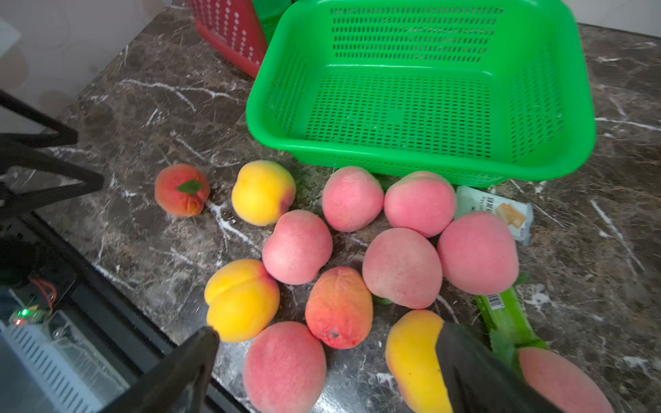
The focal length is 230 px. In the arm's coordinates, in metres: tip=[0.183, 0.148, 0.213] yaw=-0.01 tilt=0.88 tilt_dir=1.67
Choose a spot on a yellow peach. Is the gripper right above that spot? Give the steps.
Yellow peach: at (242, 293)
Where the gripper would land: (349, 323)
Offset right in the image ≈ -0.110 m
Offset up in the image ≈ 0.025 m
Image right, in the arm's axes = (cos(yaw), sin(yaw)) = (cos(-0.01), sin(-0.01)) = (1.000, -0.010)
Image up, in the arm's axes = (-sin(yaw), cos(yaw)) = (0.010, 1.000)
Move = offset right × image right + offset up × image up = -0.110 × (1.000, -0.010) + 0.025 × (0.010, 1.000) = (-0.110, 0.026) m
Target = tip + move = (0.183, 0.148) + (-0.110, 0.026) = (0.073, 0.174) m
Distance to move = √((-0.110)² + 0.026²) = 0.113 m
Lined up (within 0.02 m)? 0.113 ≥ 0.02, so no
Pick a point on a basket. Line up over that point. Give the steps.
Basket: at (448, 88)
Where the gripper would land: (349, 323)
Offset right in the image ≈ 0.168 m
Offset up in the image ≈ 0.319 m
Image right, in the arm's axes = (cos(yaw), sin(yaw)) = (cos(-0.01), sin(-0.01)) = (1.000, -0.010)
Image up, in the arm's axes = (-sin(yaw), cos(yaw)) = (0.010, 1.000)
Move = offset right × image right + offset up × image up = 0.168 × (1.000, -0.010) + 0.319 × (0.010, 1.000) = (0.171, 0.317) m
Target = tip + move = (0.183, 0.148) + (0.171, 0.317) = (0.354, 0.465) m
Distance to move = √(0.171² + 0.317²) = 0.360 m
Lined up before the move (within 0.02 m)? 0.360 ≥ 0.02, so no
